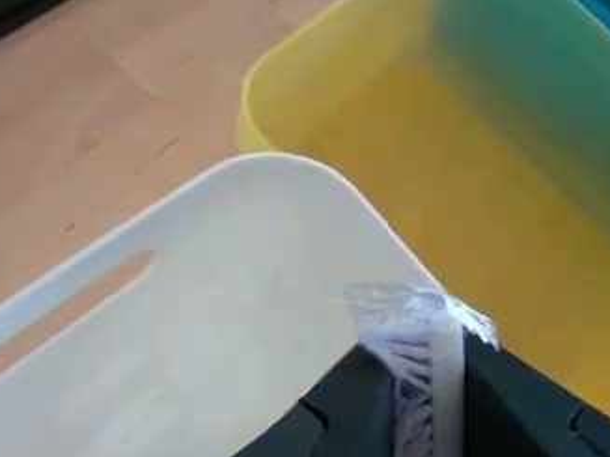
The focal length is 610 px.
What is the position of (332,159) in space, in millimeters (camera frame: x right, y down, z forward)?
(11, -27, 236)

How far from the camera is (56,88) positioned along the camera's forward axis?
22.4 centimetres

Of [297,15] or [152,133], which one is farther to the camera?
[297,15]

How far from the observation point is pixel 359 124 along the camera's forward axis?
0.244 metres

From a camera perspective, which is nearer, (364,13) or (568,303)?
(364,13)

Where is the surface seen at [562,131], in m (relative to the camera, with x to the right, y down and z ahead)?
(0.109, -0.041, 0.248)

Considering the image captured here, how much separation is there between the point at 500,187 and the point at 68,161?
167 millimetres

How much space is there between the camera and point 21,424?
181mm

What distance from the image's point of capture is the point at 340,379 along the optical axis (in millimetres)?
81

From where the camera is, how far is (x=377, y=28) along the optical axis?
219mm

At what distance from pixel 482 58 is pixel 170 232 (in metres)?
0.167

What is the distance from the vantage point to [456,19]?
0.245 metres

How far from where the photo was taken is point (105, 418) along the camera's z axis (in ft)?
0.608

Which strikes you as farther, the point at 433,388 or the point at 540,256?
the point at 540,256

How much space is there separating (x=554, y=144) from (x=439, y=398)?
19.8cm

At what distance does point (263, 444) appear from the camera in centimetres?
6.5
